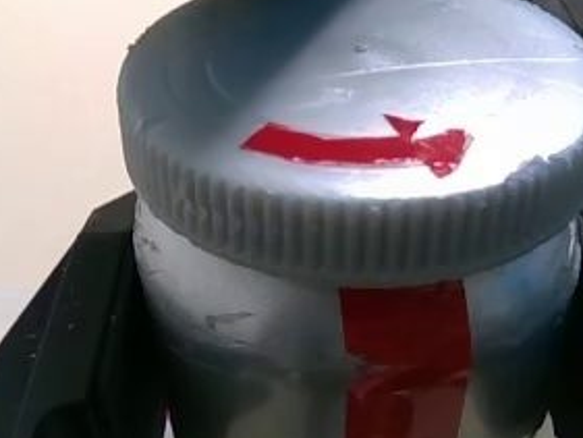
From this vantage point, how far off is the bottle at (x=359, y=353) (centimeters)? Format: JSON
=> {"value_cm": 9}
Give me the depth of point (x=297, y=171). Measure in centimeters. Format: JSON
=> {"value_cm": 8}
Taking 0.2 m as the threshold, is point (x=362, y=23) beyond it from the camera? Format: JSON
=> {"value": false}
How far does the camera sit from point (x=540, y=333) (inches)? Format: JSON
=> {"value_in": 4}
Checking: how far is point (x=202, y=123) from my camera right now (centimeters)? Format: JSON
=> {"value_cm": 9}
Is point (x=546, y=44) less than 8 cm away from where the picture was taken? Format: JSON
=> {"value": false}
